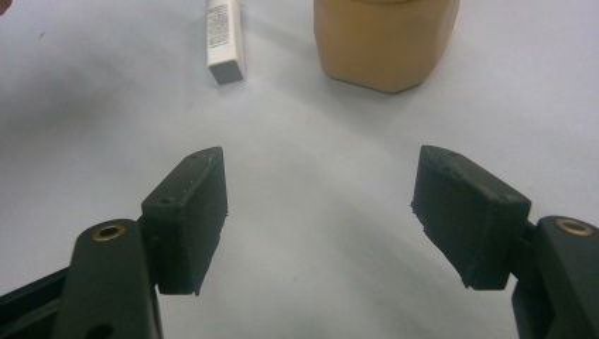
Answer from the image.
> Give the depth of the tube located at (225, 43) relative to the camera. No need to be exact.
~7 inches
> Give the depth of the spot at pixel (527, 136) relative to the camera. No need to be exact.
~6 inches
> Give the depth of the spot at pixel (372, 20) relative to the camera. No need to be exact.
~5 inches
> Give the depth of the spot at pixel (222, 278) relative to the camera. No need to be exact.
~5 inches
